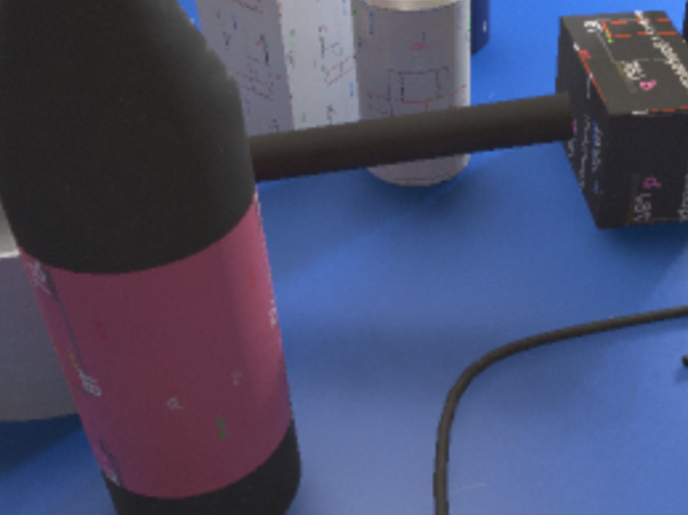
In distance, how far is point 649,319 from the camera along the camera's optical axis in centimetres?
48.0

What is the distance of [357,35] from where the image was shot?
1.780 feet

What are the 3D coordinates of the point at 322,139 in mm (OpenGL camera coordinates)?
(-8, 53, -448)

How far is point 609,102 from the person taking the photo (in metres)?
0.50

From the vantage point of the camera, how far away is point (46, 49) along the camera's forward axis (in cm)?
28.1

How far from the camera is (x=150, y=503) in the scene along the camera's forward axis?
1.278 feet

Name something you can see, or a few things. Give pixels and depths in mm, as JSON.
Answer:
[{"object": "bottle", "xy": [118, 149], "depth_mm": 289}]

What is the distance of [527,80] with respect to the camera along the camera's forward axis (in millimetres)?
677

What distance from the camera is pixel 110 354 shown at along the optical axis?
0.34 metres

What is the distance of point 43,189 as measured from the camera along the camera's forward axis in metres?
0.30

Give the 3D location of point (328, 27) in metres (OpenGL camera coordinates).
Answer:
(-0.008, 0.137, -0.590)
